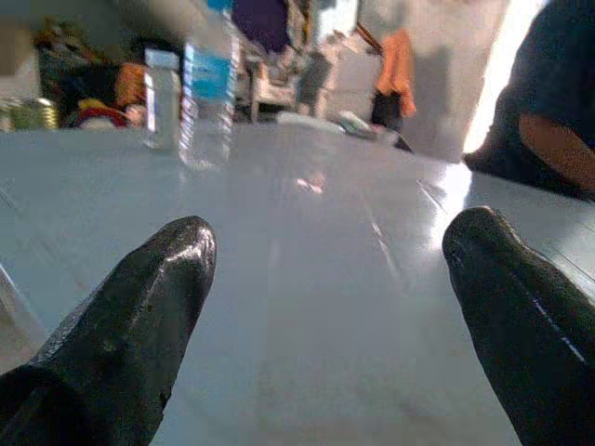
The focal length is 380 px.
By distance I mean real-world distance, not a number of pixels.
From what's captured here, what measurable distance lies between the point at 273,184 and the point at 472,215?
0.39 meters

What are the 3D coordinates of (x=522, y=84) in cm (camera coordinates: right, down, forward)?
(49.7, -29.6, 82.3)

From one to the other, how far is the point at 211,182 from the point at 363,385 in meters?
0.32

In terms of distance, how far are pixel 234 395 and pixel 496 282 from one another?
0.14m

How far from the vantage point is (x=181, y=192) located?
0.41 m

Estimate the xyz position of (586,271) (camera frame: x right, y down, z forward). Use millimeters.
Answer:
(296, 55, 383)

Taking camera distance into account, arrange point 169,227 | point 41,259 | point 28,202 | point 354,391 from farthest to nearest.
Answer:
point 28,202
point 41,259
point 354,391
point 169,227

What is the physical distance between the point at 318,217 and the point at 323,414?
0.802ft

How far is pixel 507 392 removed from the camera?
76 mm

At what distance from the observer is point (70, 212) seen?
1.057 ft

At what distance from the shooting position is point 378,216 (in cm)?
43.4

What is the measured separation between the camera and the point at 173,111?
1.761 ft

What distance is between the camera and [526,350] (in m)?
0.07

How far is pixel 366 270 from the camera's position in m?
0.31

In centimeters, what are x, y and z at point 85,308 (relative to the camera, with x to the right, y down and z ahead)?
(-3.6, 1.5, 6.4)

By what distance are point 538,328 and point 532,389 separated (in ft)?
0.04

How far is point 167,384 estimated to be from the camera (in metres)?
0.07

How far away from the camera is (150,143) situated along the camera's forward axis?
54.0 centimetres

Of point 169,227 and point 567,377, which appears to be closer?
point 567,377

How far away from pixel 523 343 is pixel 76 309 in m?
0.08

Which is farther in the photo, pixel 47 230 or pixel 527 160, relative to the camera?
pixel 527 160

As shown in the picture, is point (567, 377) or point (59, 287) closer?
point (567, 377)

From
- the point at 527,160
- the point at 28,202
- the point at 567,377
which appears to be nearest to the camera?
the point at 567,377
